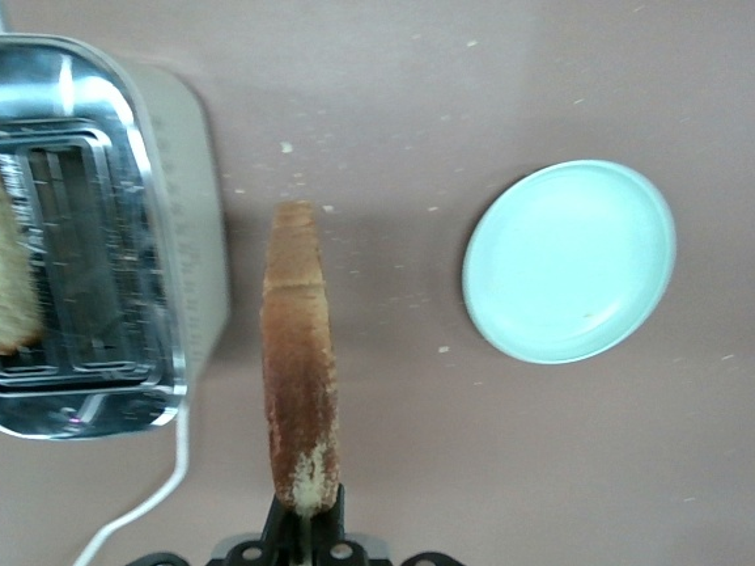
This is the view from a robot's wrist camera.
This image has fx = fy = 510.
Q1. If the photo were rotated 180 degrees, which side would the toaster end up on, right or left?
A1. right

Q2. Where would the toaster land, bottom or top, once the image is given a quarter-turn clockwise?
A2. top

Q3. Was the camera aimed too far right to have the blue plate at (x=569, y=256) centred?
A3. no

